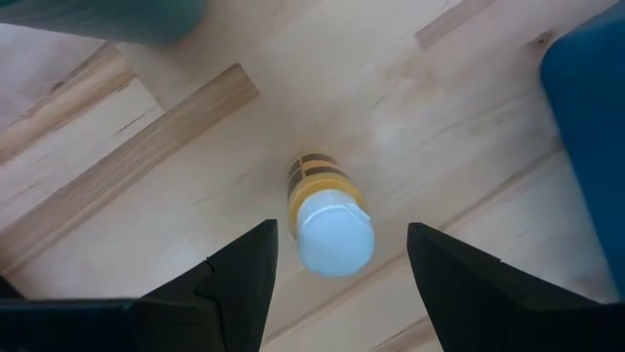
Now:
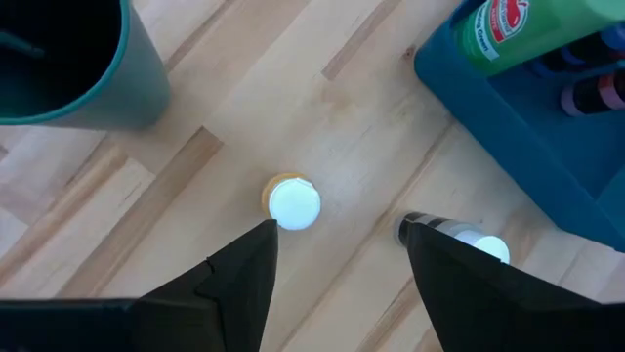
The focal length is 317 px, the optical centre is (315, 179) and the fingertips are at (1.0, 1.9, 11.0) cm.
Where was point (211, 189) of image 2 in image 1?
[231, 147]
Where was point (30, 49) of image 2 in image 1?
out of view
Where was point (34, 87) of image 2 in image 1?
out of view
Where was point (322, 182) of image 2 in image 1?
[369, 178]
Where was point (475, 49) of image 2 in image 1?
out of view
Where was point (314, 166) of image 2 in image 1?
[366, 156]
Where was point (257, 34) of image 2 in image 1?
out of view
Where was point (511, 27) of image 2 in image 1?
out of view
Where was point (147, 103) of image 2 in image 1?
[172, 16]
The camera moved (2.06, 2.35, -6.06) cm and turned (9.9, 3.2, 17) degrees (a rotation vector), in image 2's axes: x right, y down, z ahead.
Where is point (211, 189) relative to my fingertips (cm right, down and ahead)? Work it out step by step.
Match in image 1: (231, 147)
Lens distortion: small
With the camera's turn undone = (231, 147) rotated by (-9.9, -3.2, -17) degrees = (214, 230)
Parallax in y = 230 - 189 = 41 px
Pixels from centre = 230 - 179 = 51 px
Depth = (focal length × move down - pixels from centre × move ahead) / parallax = (317 × 2.35 - 51 × (-6.06)) / 41 = (744.95 - (-309.06)) / 41 = 1054.01 / 41 = 25.7 cm
Right of the camera = (x - centre x) × depth / focal length = (211 - 315) × 25.7 / 317 = -8.4 cm
Down from the camera = (y - centre y) × depth / focal length = (189 - 179) × 25.7 / 317 = 0.8 cm
From the fingertips = (right, down, depth) - fingertips = (-8.4, 0.8, 25.7) - (1.0, 1.9, 11.0) = (-9.4, -1.1, 14.7) cm
Would closing now pinch that exact spot? no
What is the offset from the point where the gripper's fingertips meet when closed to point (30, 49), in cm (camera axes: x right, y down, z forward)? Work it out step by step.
Match in image 1: out of view, so can't triangulate
Estimated depth ≈ 15.3 cm
Right of the camera = (x - centre x) × depth / focal length = (30 - 315) × 15.3 / 317 = -13.8 cm
Down from the camera = (y - centre y) × depth / focal length = (49 - 179) × 15.3 / 317 = -6.3 cm
From the fingertips = (right, down, depth) - fingertips = (-13.8, -6.3, 15.3) - (1.0, 1.9, 11.0) = (-14.8, -8.2, 4.3) cm
Would closing now pinch that exact spot? no
